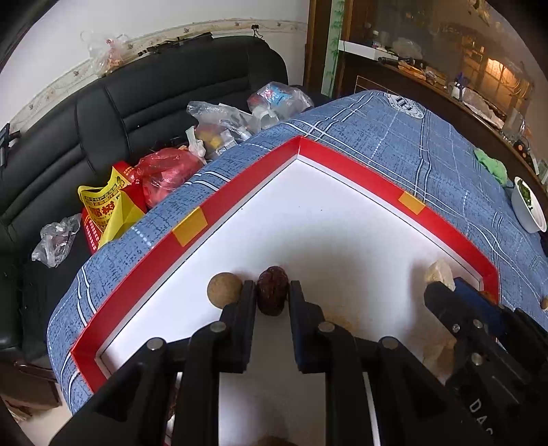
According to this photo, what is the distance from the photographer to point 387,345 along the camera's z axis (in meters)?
0.062

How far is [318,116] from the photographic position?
279 mm

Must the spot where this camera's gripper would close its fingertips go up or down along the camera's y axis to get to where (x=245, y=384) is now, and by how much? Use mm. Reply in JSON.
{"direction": "down", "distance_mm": 52}

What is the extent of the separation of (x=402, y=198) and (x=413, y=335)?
0.115 m

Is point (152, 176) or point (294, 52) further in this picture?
point (294, 52)

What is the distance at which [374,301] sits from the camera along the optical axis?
5.08 inches

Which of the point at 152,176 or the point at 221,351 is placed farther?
the point at 152,176

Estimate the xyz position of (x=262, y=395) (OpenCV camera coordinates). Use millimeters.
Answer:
(-5, 92, 94)

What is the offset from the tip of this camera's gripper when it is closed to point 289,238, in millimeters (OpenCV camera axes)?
(13, -30, 23)

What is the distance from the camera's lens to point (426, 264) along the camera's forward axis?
0.148 metres

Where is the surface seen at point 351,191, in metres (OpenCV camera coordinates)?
(0.074, -0.038, 0.186)

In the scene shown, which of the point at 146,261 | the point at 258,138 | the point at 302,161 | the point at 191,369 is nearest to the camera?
the point at 191,369

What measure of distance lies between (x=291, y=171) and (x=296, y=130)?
9.3 cm

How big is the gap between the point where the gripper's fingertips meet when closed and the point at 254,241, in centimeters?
3.6

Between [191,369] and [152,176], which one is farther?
[152,176]

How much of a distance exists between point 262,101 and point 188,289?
819mm

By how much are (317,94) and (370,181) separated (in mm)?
970

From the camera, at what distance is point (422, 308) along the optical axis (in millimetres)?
126

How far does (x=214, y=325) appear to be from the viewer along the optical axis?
0.260 feet

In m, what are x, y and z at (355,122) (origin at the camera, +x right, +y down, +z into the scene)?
(0.136, -0.178, 0.291)

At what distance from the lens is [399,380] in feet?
0.150

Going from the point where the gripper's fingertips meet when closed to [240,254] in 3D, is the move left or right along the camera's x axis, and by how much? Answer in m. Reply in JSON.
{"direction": "left", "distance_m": 0.021}

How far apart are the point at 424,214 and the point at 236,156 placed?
0.190m

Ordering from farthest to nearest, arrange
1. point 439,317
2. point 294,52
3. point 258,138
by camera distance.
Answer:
point 294,52, point 258,138, point 439,317

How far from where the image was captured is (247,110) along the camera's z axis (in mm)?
826

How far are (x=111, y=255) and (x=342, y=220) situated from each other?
188 mm

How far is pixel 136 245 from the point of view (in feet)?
0.434
